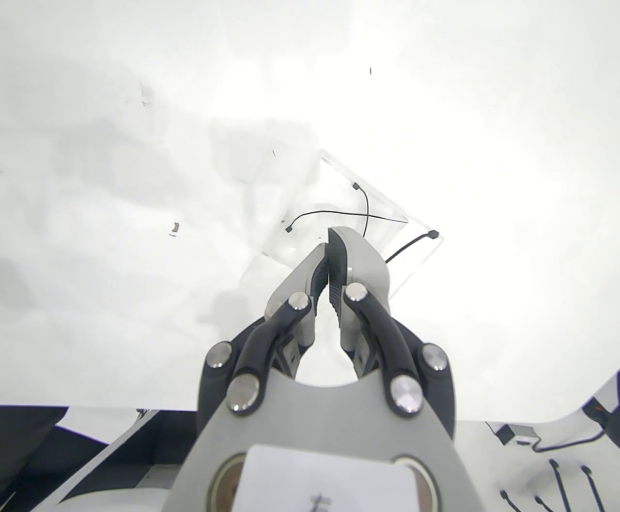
What's farther from the viewpoint: pixel (239, 61) or pixel (472, 127)?
Answer:
pixel (472, 127)
how far pixel (472, 127) from pixel (220, 304)
(Unit: centimeters) Roughly is fine.
Answer:
24 cm
For this image, determine the depth of pixel (220, 304). (Unit: centimeters) Roughly is fine.
Answer:
18 cm
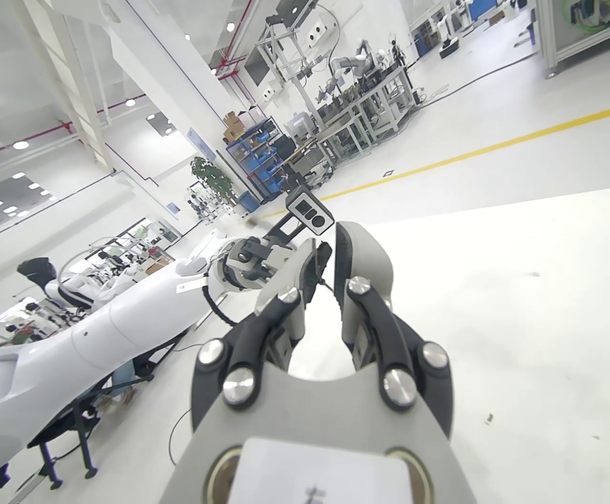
What's farther from the viewpoint: pixel (370, 14) or pixel (373, 374)?
Answer:
pixel (370, 14)
how far pixel (370, 14) from pixel (489, 400)
(Unit: centimeters) Roughly is fine.
Answer:
645 cm
For this image, determine the depth of pixel (489, 400). (Unit: centimeters) Roughly is fine.
Answer:
24 cm
